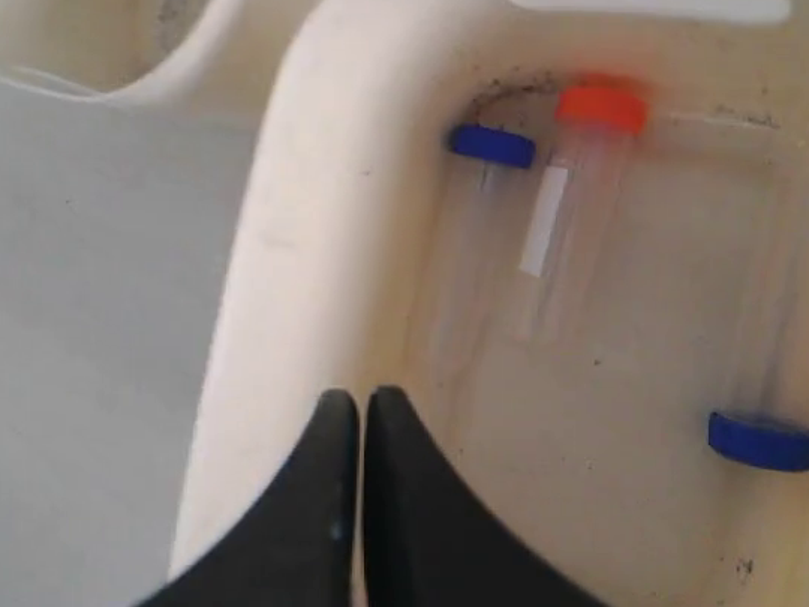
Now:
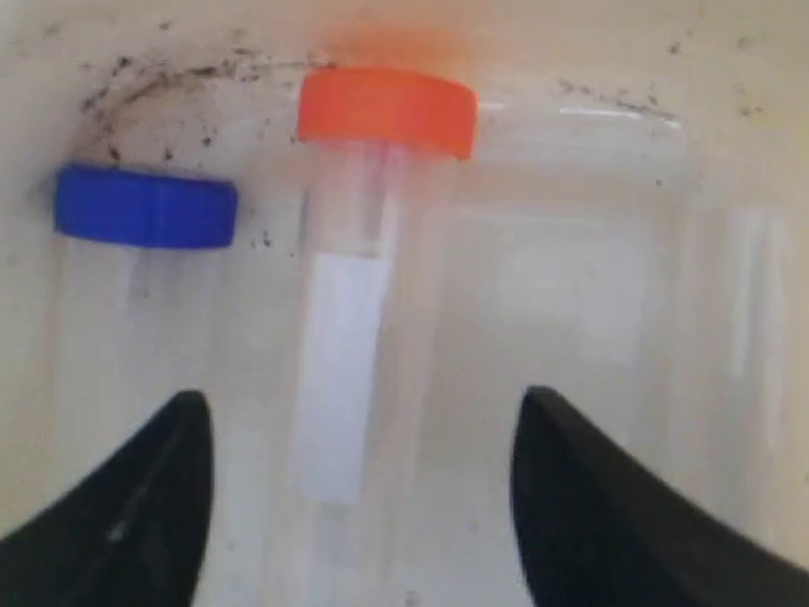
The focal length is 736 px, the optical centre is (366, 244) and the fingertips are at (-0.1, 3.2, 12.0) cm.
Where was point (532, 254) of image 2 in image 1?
[688, 192]
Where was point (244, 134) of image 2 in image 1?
[541, 119]
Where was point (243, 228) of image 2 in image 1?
[534, 163]
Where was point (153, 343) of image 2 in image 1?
[489, 207]
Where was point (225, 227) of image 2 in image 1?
[527, 159]
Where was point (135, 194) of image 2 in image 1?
[491, 137]
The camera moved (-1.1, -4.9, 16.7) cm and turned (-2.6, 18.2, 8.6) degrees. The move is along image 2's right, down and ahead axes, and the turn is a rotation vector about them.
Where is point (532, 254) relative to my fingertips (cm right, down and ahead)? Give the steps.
Same point in image 1: (688, 192)
Lens distortion: small
With the camera's turn undone = (688, 192) rotated by (2.6, -18.2, -8.6) degrees = (425, 136)
Shift in y = 136 - 254 = -118 px
Pixels from centre = 136 - 244 = -108 px
Depth = (focal length * move down - pixels from centre * move ahead) / shift = (736 * (-4.9) - (-108) * 16.7) / (-118) = (-3606.4 - (-1803.6)) / (-118) = -1802.8 / (-118) = 15.3 cm
Right of the camera = (x - centre x) * depth / focal length = (532 - 366) * 15.3 / 736 = 3.5 cm
Down from the camera = (y - centre y) * depth / focal length = (254 - 244) * 15.3 / 736 = 0.2 cm
From the fingertips = (right, down, depth) - fingertips = (3.5, 0.2, 15.3) - (-0.1, 3.2, 12.0) = (3.6, -3.0, 3.3) cm
Between the fingers? no
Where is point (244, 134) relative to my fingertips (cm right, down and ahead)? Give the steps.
Same point in image 1: (541, 119)
Lens distortion: small
With the camera's turn undone = (541, 119) rotated by (2.6, -18.2, -8.6) degrees = (282, 80)
Shift in y = 80 - 134 = -54 px
Pixels from centre = 80 - 244 = -164 px
Depth = (focal length * move down - pixels from centre * move ahead) / shift = (736 * (-4.9) - (-164) * 16.7) / (-54) = (-3606.4 - (-2738.8)) / (-54) = -867.6 / (-54) = 16.1 cm
Right of the camera = (x - centre x) * depth / focal length = (244 - 366) * 16.1 / 736 = -2.7 cm
Down from the camera = (y - centre y) * depth / focal length = (134 - 244) * 16.1 / 736 = -2.4 cm
From the fingertips = (right, down, depth) - fingertips = (-2.7, -2.4, 16.1) - (-0.1, 3.2, 12.0) = (-2.6, -5.6, 4.1) cm
Between the fingers? no
